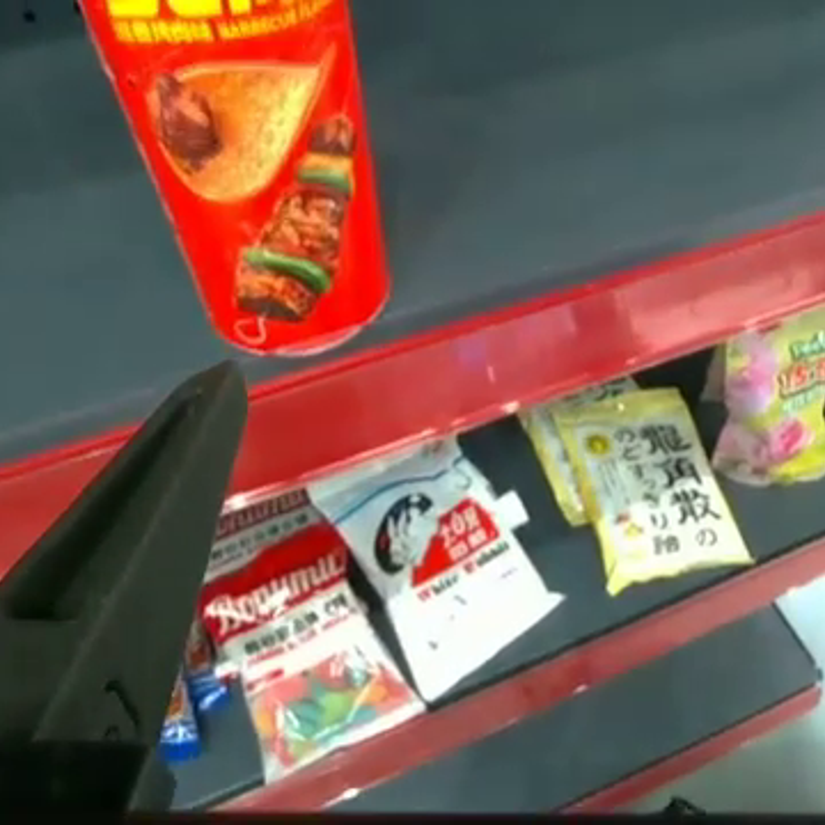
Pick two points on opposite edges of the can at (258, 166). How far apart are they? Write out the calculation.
True size ≈ 5.9 cm
Endpoints: (158, 184), (368, 148)
Size in pixels = √((368 - 158)² + (184 - 148)²) = 213 px
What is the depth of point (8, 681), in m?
0.07
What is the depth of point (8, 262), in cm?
29.2
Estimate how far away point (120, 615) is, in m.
0.08
